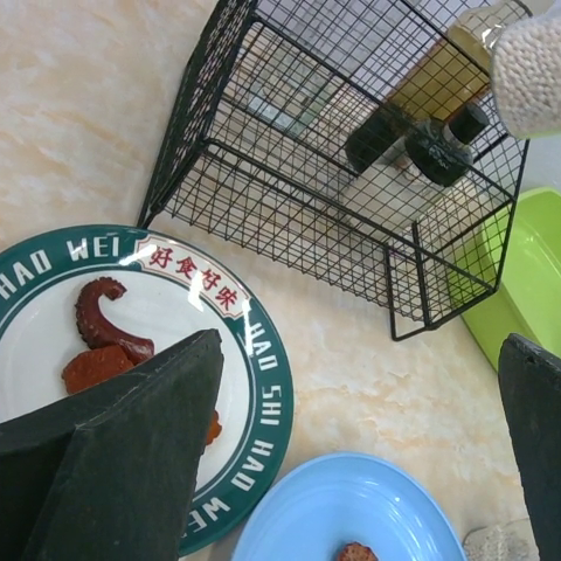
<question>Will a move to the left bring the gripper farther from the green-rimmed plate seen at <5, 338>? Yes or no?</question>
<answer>no</answer>
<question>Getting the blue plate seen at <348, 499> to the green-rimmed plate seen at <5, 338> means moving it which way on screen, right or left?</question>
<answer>left</answer>
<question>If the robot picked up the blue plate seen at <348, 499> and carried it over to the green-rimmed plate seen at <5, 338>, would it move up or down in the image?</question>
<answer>up</answer>
